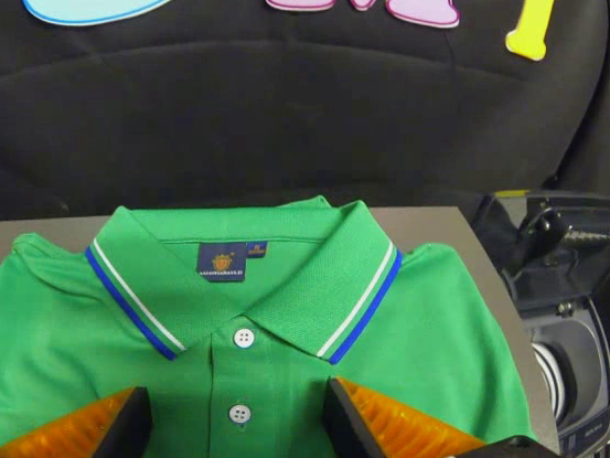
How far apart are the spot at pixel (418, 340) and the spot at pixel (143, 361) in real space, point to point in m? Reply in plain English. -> The direct distance between the spot at pixel (418, 340) and the spot at pixel (143, 361) works out to 0.122 m.
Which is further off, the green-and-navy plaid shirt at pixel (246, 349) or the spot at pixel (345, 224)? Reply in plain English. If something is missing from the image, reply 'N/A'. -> N/A
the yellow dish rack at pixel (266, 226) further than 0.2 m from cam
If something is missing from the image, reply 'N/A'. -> N/A
